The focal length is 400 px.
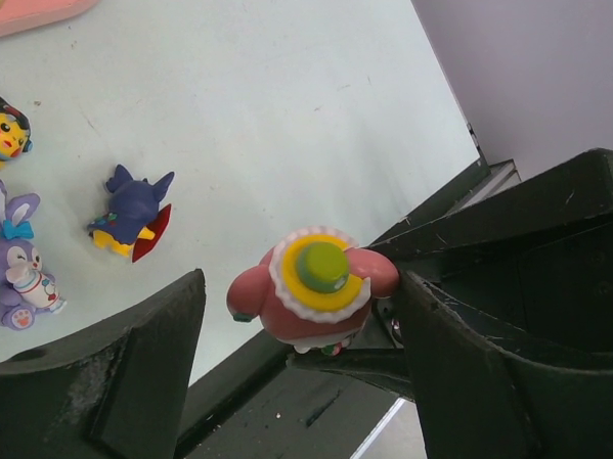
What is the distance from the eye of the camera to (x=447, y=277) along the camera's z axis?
0.19 meters

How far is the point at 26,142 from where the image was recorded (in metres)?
0.27

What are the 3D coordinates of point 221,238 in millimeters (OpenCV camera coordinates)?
(-76, 8, 359)

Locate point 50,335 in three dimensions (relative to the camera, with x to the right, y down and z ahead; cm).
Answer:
(-17.9, 7.4, 27.4)

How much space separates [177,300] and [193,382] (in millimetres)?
236

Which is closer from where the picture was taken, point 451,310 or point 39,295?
point 451,310

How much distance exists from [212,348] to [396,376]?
0.751ft

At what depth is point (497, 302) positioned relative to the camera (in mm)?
161

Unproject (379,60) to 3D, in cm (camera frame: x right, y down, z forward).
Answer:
(9.5, -22.1, 52.4)

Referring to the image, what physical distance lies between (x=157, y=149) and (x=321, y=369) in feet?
0.84

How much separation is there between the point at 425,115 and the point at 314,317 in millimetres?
507

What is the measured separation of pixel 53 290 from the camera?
0.825 ft

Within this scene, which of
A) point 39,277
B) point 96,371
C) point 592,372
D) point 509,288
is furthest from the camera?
point 39,277

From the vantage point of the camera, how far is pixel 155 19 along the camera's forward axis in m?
0.36

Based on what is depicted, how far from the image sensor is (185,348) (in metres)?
0.13

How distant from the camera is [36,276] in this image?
0.24m

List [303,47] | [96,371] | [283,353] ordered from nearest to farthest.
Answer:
[96,371], [283,353], [303,47]

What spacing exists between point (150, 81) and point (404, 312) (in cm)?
31.1

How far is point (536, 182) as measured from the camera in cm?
13.3

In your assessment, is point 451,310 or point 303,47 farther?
point 303,47

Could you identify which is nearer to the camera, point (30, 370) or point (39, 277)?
point (30, 370)

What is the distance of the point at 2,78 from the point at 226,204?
18.8cm

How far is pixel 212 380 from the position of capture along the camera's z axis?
33.6 centimetres
